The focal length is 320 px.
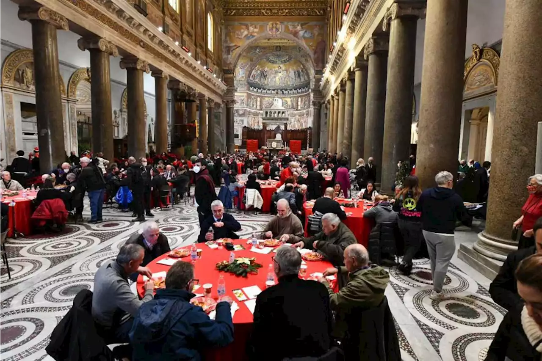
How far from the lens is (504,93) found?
400 centimetres

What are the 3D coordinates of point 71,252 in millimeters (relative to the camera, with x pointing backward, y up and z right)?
(-5562, -1263, -3517)

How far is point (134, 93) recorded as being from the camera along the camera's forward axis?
12.6 meters

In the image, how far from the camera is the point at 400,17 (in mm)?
7246

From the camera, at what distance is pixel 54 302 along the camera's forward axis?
12.5 ft

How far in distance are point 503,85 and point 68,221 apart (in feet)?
29.4

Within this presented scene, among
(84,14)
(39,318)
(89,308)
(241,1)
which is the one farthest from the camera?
(241,1)

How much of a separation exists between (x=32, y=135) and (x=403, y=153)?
13.9 m

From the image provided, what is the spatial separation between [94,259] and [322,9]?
90.3ft

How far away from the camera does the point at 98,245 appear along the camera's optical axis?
5.93m

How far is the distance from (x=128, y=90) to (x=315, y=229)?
1108 centimetres

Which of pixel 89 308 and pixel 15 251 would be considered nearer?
pixel 89 308

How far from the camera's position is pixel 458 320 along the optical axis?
3387 millimetres

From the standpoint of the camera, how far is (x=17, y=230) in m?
6.27

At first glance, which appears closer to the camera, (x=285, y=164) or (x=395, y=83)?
(x=395, y=83)

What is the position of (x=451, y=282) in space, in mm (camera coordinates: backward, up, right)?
(-4227, -1375, 2423)

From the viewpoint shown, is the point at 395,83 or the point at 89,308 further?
the point at 395,83

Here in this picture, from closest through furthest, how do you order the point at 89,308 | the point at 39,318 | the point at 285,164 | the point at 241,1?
1. the point at 89,308
2. the point at 39,318
3. the point at 285,164
4. the point at 241,1

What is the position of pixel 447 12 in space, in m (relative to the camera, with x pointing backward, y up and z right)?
(-5.27, 2.80, 2.95)

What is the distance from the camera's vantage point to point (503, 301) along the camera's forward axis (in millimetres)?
2057

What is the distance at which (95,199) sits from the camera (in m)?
7.47

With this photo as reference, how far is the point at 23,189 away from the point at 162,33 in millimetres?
9637

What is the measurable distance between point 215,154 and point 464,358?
20809 millimetres
